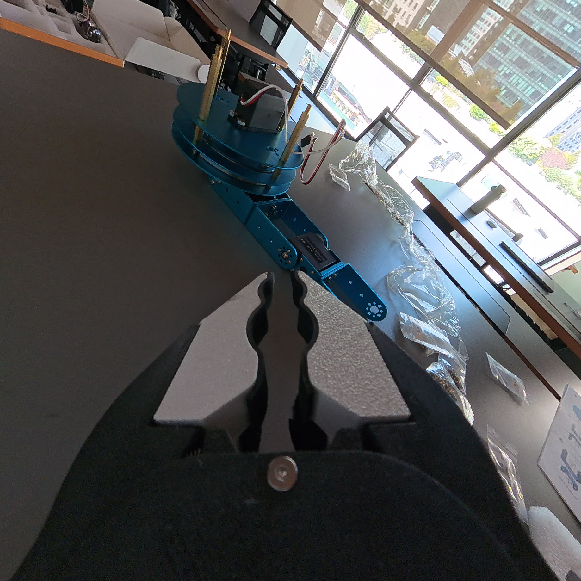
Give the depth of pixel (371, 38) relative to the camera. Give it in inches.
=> In camera coordinates, pixel (371, 38) has a depth of 126.3 in.
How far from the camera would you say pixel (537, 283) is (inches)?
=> Pixel (537, 283) has a depth from the camera of 47.6 in.
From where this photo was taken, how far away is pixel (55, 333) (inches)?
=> The distance between the lens and pixel (55, 333) is 4.8 in.
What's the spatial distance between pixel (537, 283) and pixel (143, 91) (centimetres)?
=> Between pixel (537, 283) and pixel (143, 91), the distance is 162.4 cm.
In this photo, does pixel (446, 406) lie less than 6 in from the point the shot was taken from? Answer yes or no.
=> yes
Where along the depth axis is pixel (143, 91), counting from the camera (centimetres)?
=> Relative to the camera, pixel (143, 91) sits at a depth of 28.8 cm.
